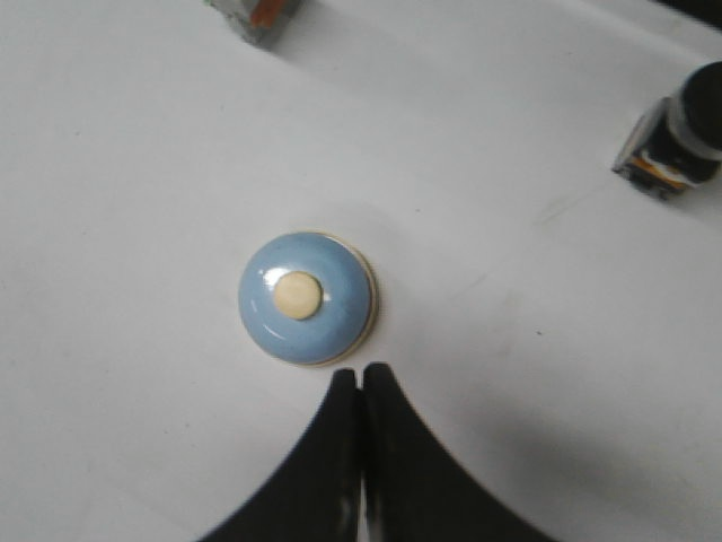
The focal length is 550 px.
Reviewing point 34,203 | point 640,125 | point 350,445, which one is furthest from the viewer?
point 34,203

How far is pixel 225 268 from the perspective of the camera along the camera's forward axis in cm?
26.9

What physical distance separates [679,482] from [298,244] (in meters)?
0.20

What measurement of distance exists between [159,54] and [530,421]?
25.5 cm

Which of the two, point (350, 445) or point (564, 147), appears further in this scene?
point (564, 147)

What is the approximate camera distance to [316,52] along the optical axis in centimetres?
28.2

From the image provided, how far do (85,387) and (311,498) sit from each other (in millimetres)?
234

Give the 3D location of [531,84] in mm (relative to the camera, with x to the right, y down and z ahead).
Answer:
(85, -84, 272)

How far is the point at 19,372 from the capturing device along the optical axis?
10.56 inches

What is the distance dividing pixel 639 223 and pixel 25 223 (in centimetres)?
29.7

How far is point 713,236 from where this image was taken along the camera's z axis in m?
0.26

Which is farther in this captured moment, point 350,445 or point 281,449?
point 281,449

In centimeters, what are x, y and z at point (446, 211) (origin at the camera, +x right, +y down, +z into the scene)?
(4.3, -2.2, 26.7)

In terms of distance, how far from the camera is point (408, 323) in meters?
0.26

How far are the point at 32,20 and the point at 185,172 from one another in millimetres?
117

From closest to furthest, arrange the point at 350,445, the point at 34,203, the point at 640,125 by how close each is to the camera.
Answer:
the point at 350,445 → the point at 640,125 → the point at 34,203

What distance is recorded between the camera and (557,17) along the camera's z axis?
276 millimetres

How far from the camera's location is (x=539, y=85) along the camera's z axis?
0.891 ft

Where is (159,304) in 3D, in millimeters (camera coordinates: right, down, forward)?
(-95, 22, 269)

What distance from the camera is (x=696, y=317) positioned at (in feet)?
0.84

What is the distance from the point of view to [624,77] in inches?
10.59

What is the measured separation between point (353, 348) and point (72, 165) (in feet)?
0.55
